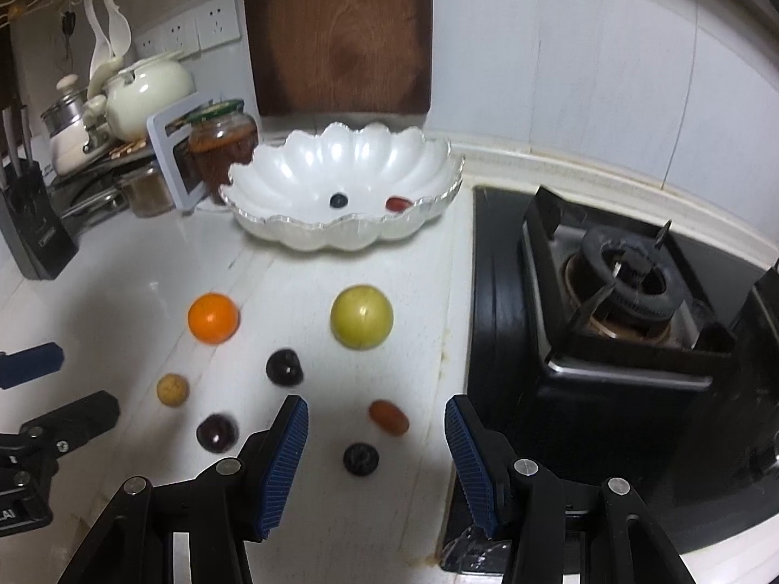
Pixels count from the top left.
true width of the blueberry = 0.022 m.
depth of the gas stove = 0.221 m.
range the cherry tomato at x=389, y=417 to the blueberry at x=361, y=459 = 0.034 m.
